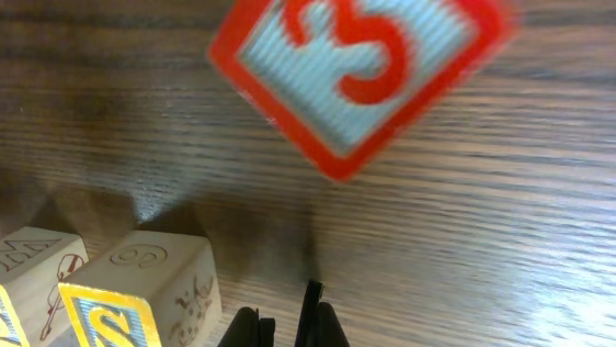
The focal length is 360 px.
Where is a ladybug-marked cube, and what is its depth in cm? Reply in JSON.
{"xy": [141, 300], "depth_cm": 8.5}
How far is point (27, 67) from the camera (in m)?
0.11
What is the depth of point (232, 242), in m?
0.11
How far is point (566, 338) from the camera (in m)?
0.08
